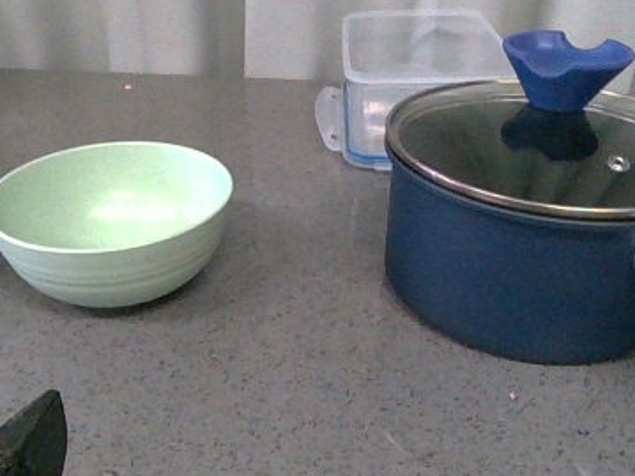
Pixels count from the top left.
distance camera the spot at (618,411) About 32.4 cm.
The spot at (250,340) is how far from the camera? Looks like 36.3 cm.
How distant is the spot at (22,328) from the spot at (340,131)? Close to 32.5 cm.
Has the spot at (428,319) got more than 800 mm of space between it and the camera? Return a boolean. False
